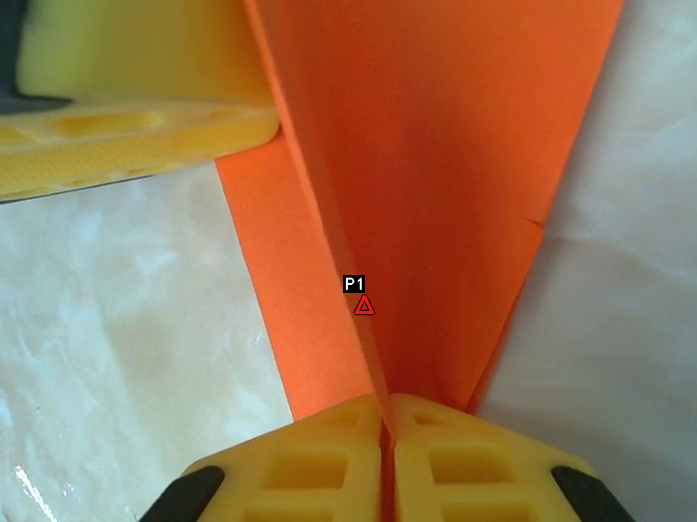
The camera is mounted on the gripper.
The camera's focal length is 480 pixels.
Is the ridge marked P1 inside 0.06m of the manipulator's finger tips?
Yes
